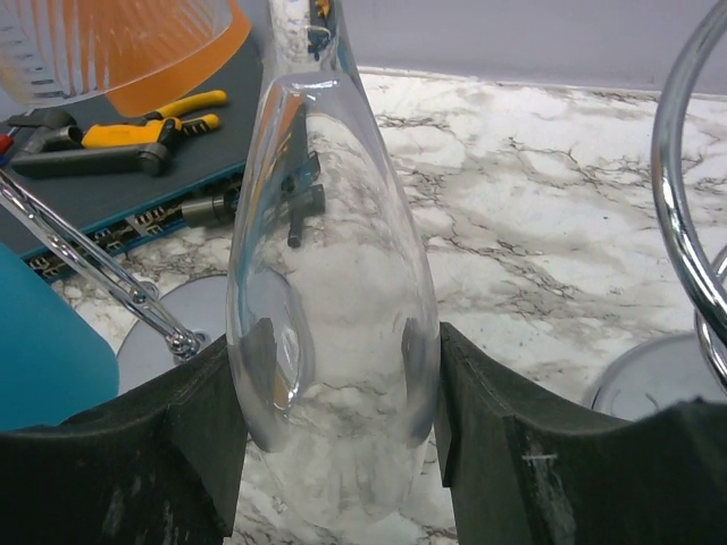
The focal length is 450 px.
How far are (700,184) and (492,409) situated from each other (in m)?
0.349

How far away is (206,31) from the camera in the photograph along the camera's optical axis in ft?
0.655

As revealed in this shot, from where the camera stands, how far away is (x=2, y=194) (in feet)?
0.662

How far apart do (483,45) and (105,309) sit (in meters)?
0.450

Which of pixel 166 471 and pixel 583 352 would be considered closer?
pixel 166 471

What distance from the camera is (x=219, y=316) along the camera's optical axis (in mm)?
364

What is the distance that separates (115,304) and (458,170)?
33.2 centimetres

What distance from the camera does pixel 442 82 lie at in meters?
0.479

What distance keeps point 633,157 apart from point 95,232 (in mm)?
475

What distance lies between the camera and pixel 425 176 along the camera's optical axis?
40.2 centimetres

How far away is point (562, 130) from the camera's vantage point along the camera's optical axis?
1.301 feet

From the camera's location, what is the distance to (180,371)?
103 millimetres

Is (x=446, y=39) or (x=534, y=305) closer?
(x=534, y=305)

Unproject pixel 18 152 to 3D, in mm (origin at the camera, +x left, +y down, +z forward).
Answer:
(368, -130, 465)

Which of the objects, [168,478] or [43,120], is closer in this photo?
[168,478]

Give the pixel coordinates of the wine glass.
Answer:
[329, 250]

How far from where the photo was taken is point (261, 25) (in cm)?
56.4

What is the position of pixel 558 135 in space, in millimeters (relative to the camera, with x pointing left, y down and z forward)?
(-170, -125, 394)
